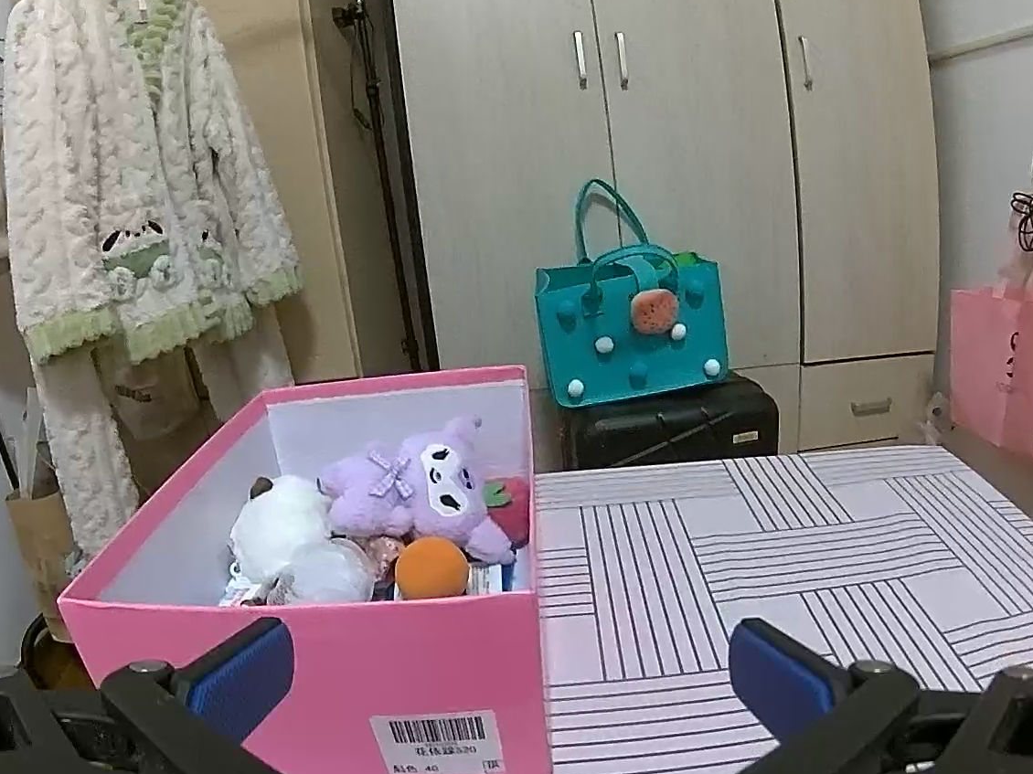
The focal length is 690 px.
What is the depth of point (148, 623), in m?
0.239
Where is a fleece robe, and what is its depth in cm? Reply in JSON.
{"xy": [131, 203], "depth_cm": 81.4}
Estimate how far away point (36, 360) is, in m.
0.718
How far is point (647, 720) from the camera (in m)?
0.310
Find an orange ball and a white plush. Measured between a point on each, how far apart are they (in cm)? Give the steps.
Orange ball: at (434, 568), depth ~ 36.8 cm
White plush: at (277, 527), depth ~ 40.0 cm
Offset in the image plane ~ 10.2 cm
Depth offset = 40.0 - 36.8 = 3.2 cm
Total distance = sqrt(offset in the image plane**2 + depth offset**2) = sqrt(10.2**2 + 3.2**2) = 10.7 cm
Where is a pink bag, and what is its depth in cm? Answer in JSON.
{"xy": [1017, 367], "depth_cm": 88.8}
